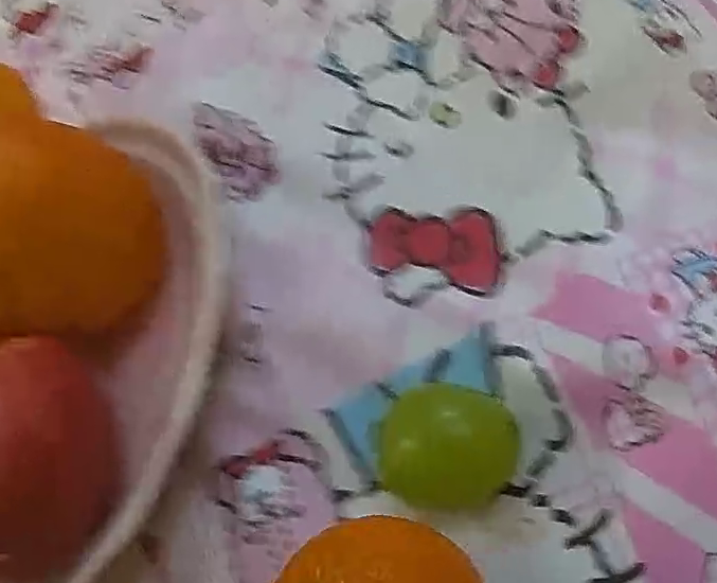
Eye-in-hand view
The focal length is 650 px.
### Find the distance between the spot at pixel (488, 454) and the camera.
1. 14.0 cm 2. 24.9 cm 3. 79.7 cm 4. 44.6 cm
1.

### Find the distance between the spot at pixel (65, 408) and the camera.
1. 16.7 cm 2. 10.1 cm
1.

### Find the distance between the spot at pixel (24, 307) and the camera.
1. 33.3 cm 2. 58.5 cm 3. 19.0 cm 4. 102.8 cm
3.

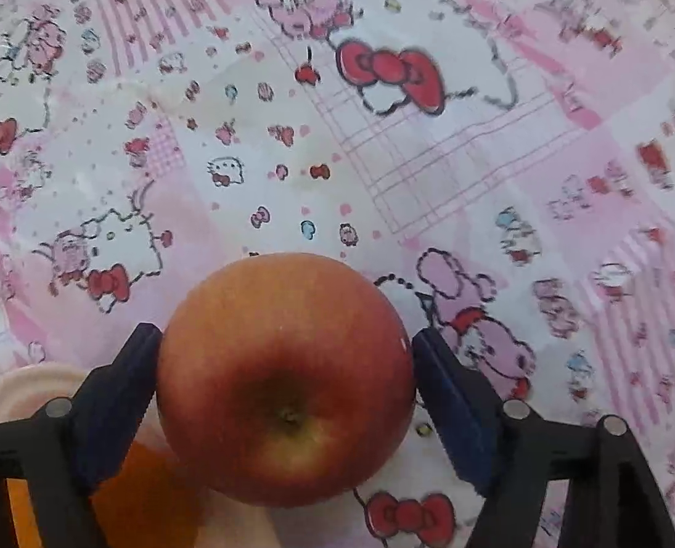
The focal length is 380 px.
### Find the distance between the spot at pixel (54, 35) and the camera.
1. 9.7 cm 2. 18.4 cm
2.

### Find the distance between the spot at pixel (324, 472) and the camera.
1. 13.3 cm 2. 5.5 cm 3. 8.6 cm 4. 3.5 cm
3.

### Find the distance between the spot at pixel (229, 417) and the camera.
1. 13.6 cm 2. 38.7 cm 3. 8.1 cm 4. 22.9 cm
3.

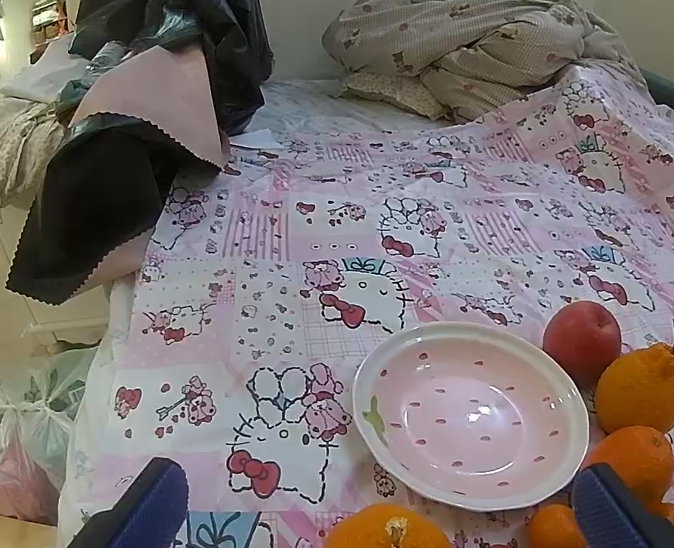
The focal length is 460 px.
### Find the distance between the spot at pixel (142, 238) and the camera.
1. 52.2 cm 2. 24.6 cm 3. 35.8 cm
1.

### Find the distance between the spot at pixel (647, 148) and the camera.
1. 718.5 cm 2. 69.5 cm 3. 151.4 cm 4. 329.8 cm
2.

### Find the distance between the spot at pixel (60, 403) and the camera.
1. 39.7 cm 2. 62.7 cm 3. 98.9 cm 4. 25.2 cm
2.

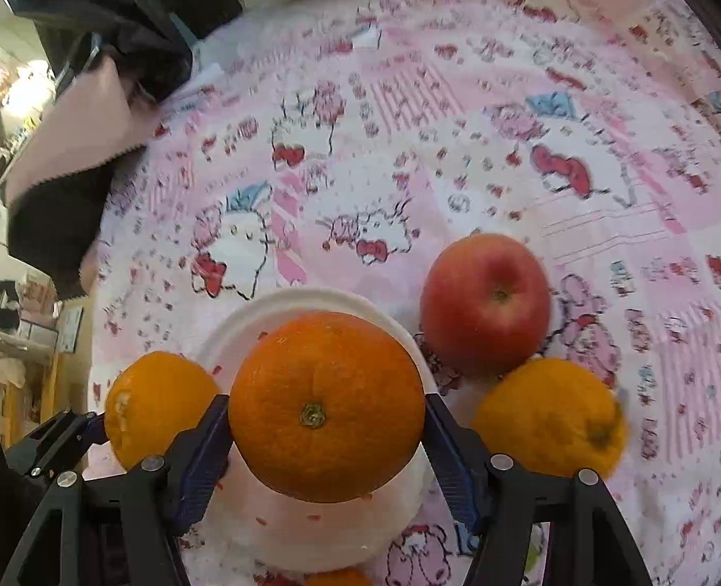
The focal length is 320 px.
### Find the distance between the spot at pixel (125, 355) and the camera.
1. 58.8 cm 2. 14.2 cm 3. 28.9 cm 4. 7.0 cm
3.

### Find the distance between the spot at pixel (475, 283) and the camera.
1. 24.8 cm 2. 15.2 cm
2.

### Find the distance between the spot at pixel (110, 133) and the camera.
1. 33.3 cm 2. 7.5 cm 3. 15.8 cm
1.

